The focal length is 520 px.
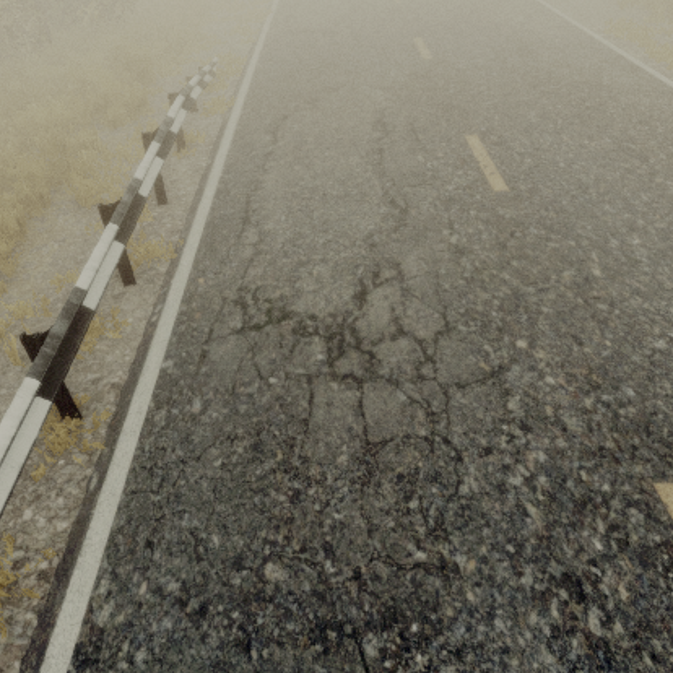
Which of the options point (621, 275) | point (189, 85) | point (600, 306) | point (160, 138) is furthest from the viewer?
point (189, 85)

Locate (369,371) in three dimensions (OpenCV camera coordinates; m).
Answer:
(0.24, 0.30, 4.28)

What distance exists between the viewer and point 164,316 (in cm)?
501

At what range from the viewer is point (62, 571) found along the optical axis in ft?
10.0

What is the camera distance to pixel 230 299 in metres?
5.14

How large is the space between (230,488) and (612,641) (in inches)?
90.2

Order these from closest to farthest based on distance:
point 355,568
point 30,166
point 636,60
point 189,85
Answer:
1. point 355,568
2. point 30,166
3. point 189,85
4. point 636,60

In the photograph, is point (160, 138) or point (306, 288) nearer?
point (306, 288)

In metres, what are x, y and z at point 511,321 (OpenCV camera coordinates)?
(1.46, -0.11, 4.74)

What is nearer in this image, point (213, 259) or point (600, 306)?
point (600, 306)

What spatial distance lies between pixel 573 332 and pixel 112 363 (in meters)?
4.04

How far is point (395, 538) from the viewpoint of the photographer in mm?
3150

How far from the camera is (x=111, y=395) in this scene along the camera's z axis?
4.32 metres

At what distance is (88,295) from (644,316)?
4.65 metres

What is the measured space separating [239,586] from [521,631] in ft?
5.03

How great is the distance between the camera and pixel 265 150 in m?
8.06

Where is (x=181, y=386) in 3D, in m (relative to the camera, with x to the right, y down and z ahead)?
(-1.32, 0.42, 4.24)

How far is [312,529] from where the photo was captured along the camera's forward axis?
3.20 metres

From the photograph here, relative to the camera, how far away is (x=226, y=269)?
5586 millimetres

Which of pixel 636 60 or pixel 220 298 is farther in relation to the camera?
pixel 636 60

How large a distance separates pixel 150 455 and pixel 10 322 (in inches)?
108

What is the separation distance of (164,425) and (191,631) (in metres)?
1.62

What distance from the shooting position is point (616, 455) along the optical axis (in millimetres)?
3646
